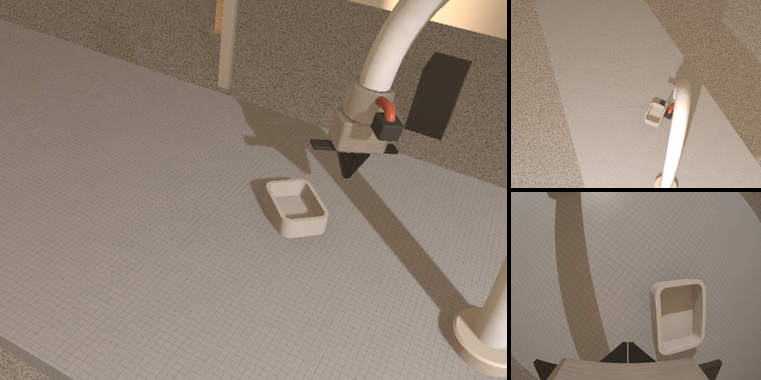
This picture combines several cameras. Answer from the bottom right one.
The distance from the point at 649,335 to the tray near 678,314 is 5.4 cm.
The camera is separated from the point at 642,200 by 16.8 cm.
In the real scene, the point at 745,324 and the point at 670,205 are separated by 30.5 cm, point to point.
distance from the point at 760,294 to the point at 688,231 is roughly 26.7 cm
